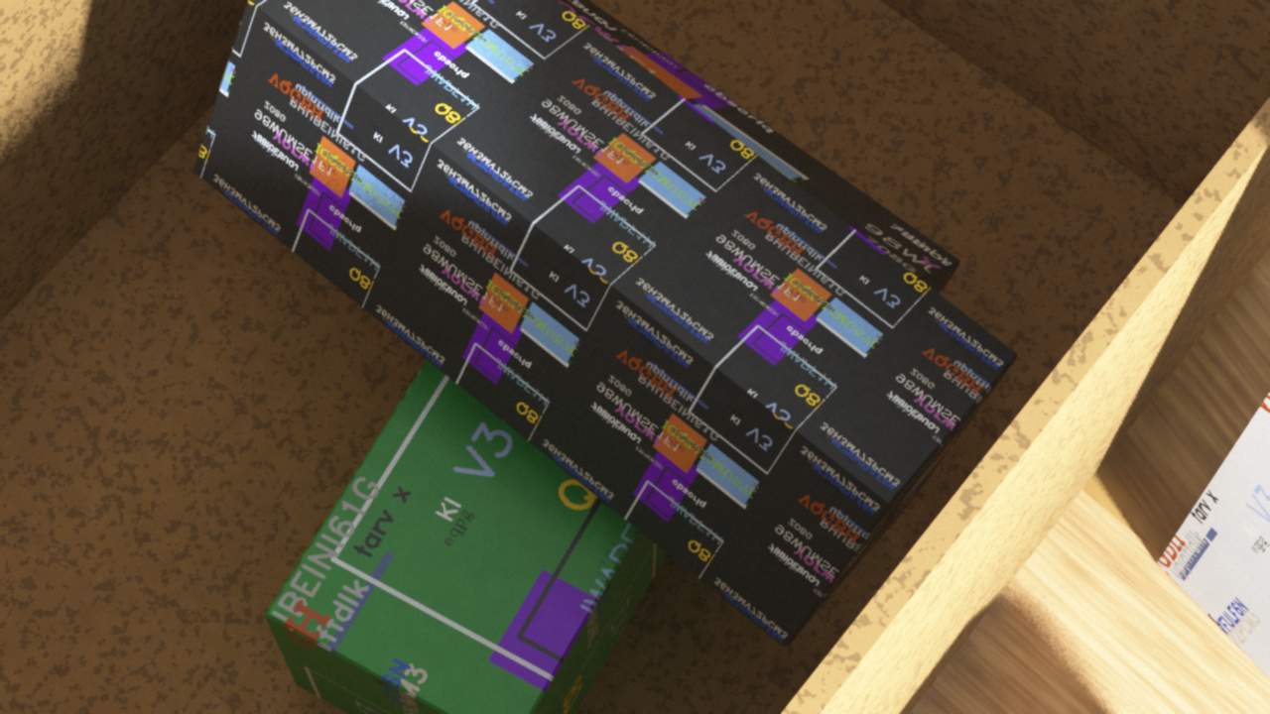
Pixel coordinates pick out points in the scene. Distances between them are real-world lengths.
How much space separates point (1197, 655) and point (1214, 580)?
2.9 cm

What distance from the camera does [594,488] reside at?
2.144 feet

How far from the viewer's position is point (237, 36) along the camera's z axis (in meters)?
0.640

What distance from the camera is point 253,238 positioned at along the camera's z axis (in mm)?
786

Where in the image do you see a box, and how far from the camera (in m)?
(605,278), 0.613 m

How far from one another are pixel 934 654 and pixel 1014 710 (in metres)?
0.075

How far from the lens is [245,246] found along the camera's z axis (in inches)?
30.89

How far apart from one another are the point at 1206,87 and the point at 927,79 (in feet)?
0.351

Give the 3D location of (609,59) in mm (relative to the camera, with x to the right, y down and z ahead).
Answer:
(-7, -80, 664)

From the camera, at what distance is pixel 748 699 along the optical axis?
730mm

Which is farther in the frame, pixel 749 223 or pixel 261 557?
pixel 261 557

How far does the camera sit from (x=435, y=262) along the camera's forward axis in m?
0.643

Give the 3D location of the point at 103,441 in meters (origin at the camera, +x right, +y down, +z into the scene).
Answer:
(-0.162, 0.026, 0.759)

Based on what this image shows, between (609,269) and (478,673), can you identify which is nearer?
(609,269)

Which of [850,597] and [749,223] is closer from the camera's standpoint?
[749,223]

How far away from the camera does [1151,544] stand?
2.468ft

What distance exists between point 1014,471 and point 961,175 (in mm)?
275

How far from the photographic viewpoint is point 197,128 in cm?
80.0
